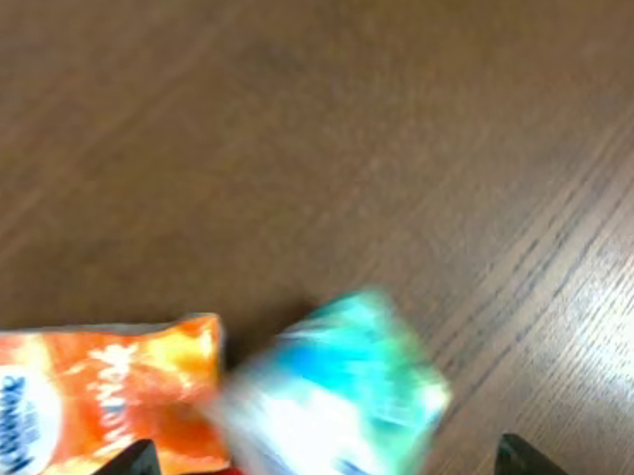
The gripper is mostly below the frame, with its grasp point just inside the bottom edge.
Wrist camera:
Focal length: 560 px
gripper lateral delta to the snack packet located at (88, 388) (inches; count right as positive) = -3
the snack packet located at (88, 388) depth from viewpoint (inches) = 7
